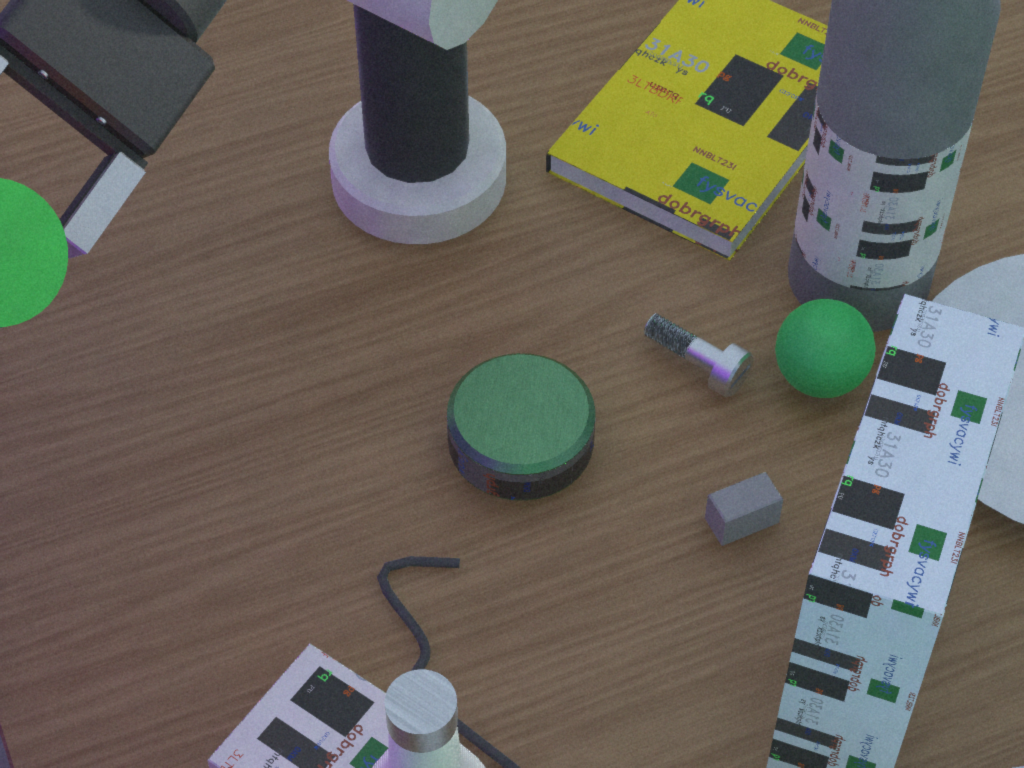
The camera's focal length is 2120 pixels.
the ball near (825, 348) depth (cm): 121
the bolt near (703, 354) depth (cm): 125
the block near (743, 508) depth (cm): 118
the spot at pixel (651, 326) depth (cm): 126
